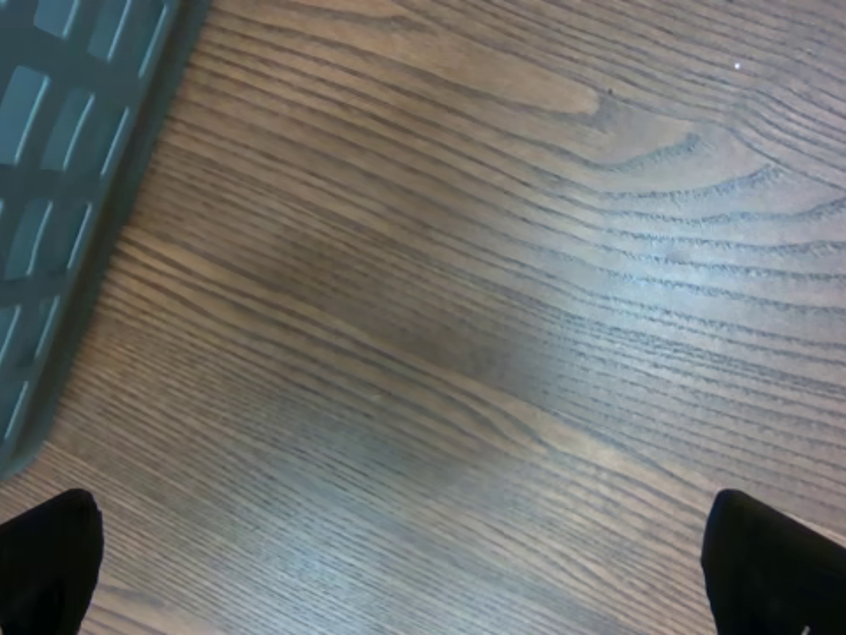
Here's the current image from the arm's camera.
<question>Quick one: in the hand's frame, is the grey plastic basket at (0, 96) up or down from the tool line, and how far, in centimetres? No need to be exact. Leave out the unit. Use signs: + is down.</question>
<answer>-6</answer>
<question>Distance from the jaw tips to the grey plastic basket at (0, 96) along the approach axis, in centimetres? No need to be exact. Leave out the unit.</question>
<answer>8</answer>
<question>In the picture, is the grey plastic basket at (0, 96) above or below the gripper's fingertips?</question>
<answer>above</answer>
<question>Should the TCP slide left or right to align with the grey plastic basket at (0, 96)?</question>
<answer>left</answer>
